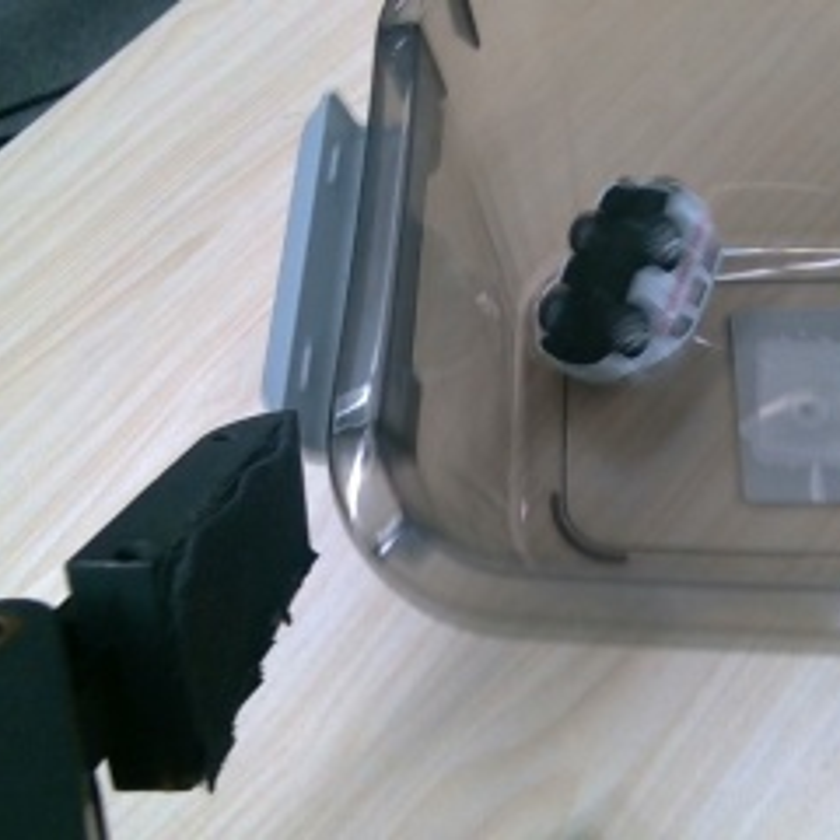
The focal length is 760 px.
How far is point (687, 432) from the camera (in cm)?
26.3
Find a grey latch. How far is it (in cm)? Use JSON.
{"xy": [306, 264], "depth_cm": 16.8}
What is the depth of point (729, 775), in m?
0.23
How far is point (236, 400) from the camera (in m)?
0.29
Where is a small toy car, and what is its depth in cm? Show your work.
Location: (628, 274)
Edges: (571, 256), (703, 310)
Size in pixels = √((703 − 571)² + (310 − 256)²) = 143 px
Actual size ≈ 4.7 cm
Depth = focal length × actual size ÷ size in pixels = 760 × 4.7 ÷ 143 = 25.0 cm
